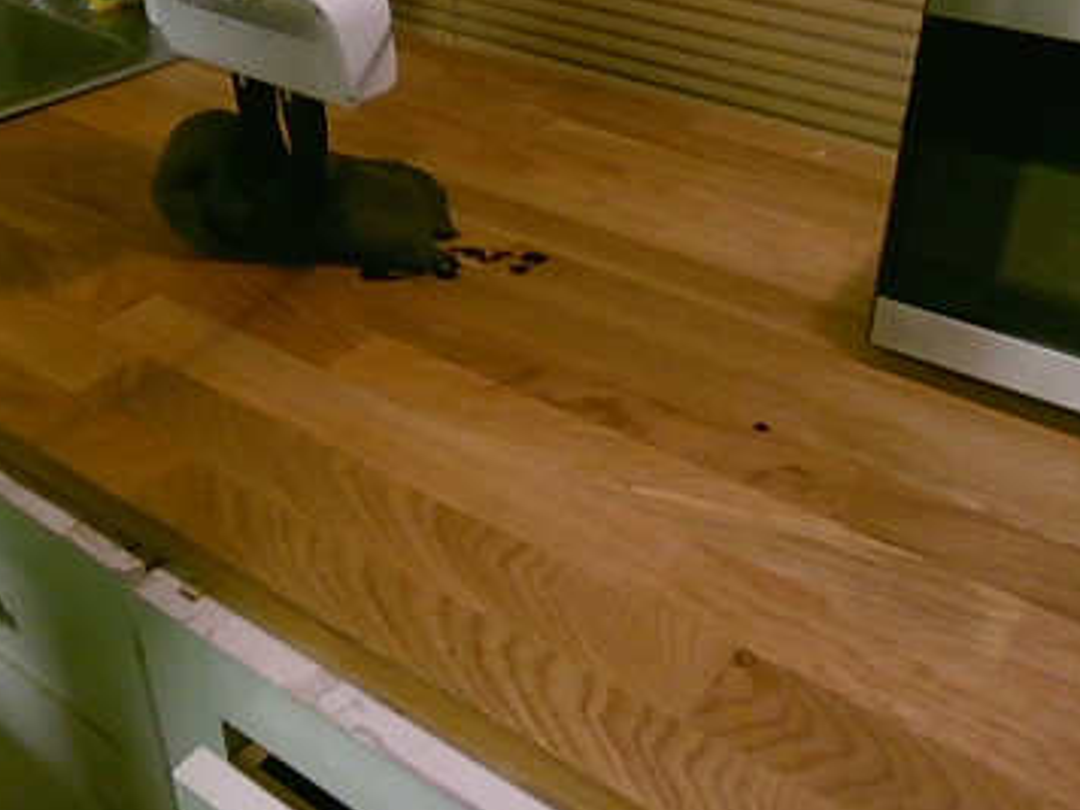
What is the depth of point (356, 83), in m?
0.70
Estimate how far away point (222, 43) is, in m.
0.78
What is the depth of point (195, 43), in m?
0.80
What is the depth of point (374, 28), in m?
0.70
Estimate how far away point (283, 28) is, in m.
0.73
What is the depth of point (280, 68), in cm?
74.4
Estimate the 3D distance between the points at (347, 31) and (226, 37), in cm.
12.1
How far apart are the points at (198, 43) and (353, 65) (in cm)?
15.5
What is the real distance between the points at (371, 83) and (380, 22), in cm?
3.6
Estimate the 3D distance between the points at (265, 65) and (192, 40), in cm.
7.8
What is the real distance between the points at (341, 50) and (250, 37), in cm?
9.3
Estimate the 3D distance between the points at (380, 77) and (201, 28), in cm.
15.0
